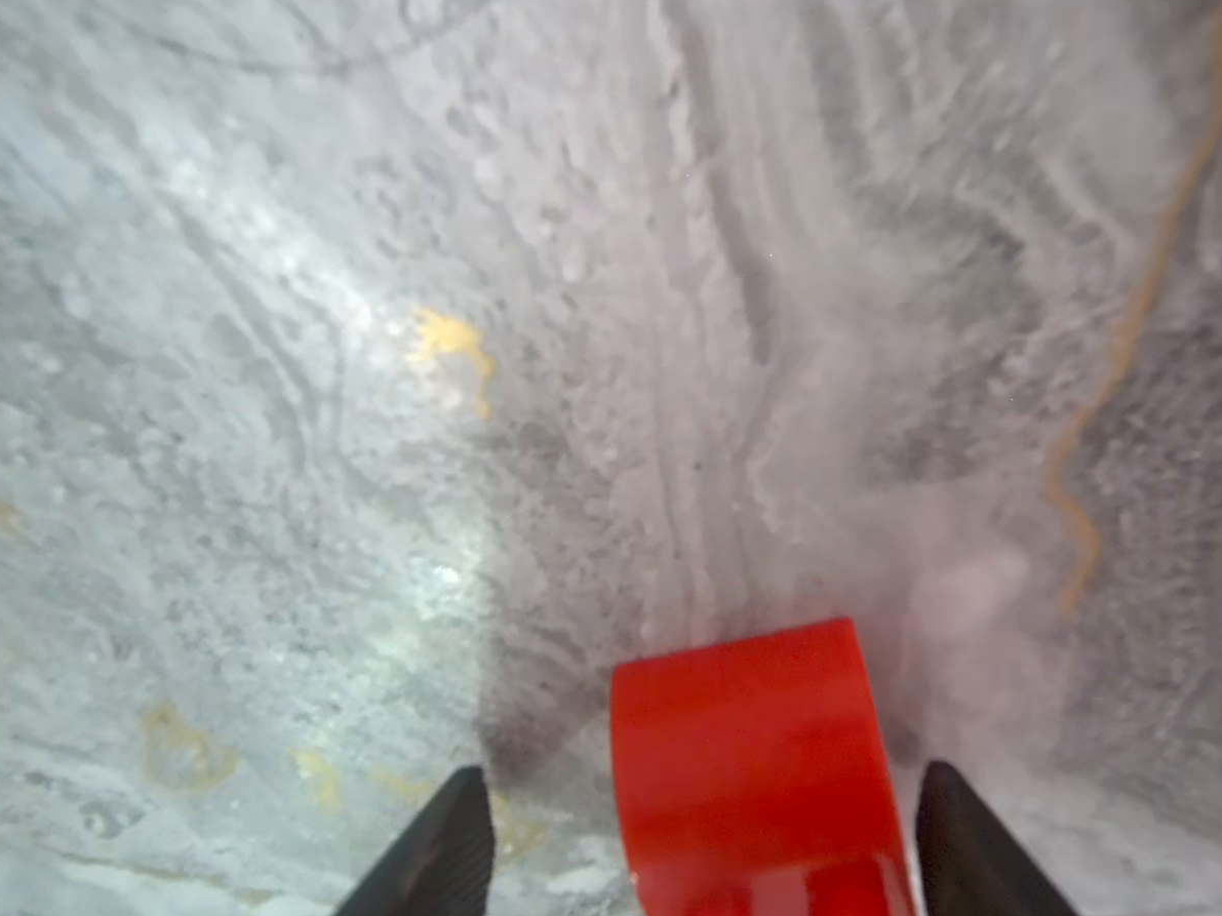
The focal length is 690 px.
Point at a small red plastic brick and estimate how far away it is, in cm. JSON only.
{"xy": [757, 812], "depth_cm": 7.9}
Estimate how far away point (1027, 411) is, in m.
0.076
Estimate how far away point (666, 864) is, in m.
0.080
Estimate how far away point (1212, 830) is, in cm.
10.7
